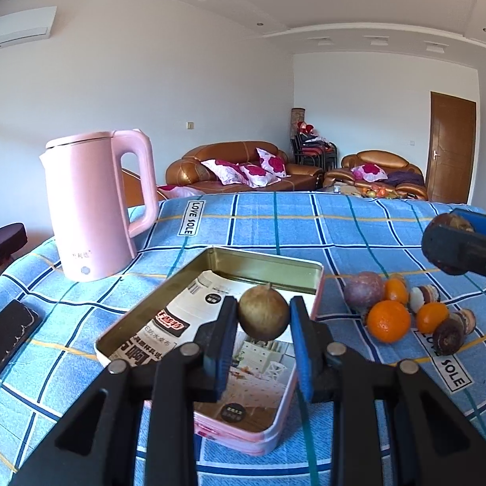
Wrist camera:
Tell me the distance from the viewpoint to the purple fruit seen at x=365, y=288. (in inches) 9.1 inches
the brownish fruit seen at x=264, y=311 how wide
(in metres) 0.027 metres
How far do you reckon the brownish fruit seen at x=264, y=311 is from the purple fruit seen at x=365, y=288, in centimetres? 16.3 centimetres
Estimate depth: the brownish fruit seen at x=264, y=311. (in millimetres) 108 millimetres
